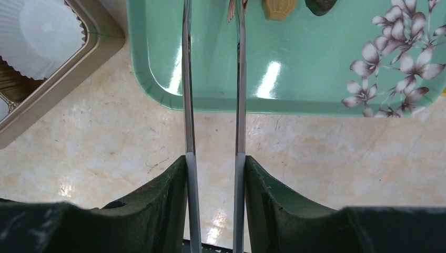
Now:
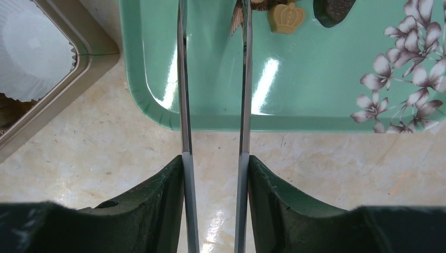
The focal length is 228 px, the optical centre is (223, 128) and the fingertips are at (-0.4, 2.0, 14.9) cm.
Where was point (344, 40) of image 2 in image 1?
[334, 27]
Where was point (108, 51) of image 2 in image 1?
[114, 33]
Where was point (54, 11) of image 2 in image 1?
out of view
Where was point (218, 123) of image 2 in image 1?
[215, 105]
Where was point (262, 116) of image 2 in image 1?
[257, 99]
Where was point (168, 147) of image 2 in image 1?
[168, 129]
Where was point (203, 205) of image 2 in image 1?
[200, 187]
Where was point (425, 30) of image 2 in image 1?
[410, 20]
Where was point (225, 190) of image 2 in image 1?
[222, 172]
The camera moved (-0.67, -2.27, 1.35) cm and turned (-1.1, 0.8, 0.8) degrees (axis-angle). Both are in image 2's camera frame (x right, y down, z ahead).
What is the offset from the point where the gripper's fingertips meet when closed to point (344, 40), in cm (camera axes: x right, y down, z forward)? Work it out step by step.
In image 1: (334, 27)
Lens distortion: small
Corrected for the turn = (334, 27) rotated by (1.1, -0.8, -0.8) degrees = (330, 21)
Disparity in y = 21 - 40 = -19 px
Pixels from centre = 21 - 128 = -107 px
Depth = (focal length * move down - pixels from centre * move ahead) / disparity = (228 * (-2.27) - (-107) * 1.35) / (-19) = (-517.56 - (-144.45)) / (-19) = -373.11 / (-19) = 19.6 cm
Right of the camera = (x - centre x) * depth / focal length = (344 - 223) * 19.6 / 228 = 10.4 cm
Down from the camera = (y - centre y) * depth / focal length = (40 - 128) * 19.6 / 228 = -7.6 cm
From the fingertips = (right, down, depth) - fingertips = (10.4, -7.6, 19.6) - (-0.4, 2.0, 14.9) = (10.8, -9.6, 4.7) cm
Between the fingers? no
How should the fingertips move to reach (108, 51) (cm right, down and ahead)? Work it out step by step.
In image 1: (114, 33)
Lens distortion: small
Corrected for the turn = (114, 33) rotated by (1.1, -0.8, -0.8) degrees = (108, 29)
Disparity in y = 29 - 51 = -22 px
Pixels from centre = 29 - 128 = -99 px
Depth = (focal length * move down - pixels from centre * move ahead) / disparity = (228 * (-2.27) - (-99) * 1.35) / (-22) = (-517.56 - (-133.65)) / (-22) = -383.91 / (-22) = 17.5 cm
Right of the camera = (x - centre x) * depth / focal length = (108 - 223) * 17.5 / 228 = -8.8 cm
Down from the camera = (y - centre y) * depth / focal length = (51 - 128) * 17.5 / 228 = -5.9 cm
From the fingertips = (right, down, depth) - fingertips = (-8.8, -5.9, 17.5) - (-0.4, 2.0, 14.9) = (-8.4, -7.9, 2.6) cm
Between the fingers? no
